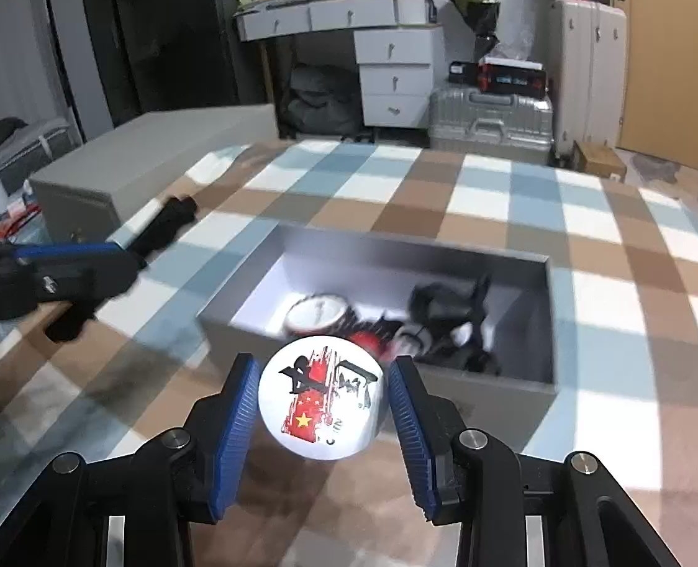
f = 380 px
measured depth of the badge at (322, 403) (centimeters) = 12
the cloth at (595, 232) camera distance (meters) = 0.33
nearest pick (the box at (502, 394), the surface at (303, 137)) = box at (502, 394)
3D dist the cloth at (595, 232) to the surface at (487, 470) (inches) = 14
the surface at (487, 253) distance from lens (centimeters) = 22
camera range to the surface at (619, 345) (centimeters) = 22
